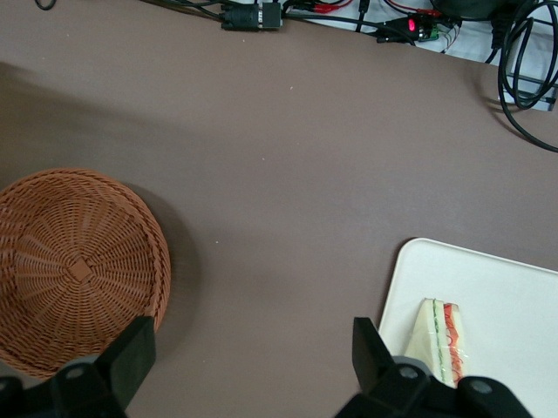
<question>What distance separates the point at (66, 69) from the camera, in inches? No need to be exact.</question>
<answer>Its depth is about 20 inches.</answer>
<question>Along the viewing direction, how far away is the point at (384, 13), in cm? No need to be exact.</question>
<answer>Roughly 50 centimetres from the viewpoint.</answer>
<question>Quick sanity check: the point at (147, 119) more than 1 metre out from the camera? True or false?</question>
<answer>False</answer>
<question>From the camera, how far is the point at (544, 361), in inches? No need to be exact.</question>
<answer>About 19 inches from the camera.</answer>
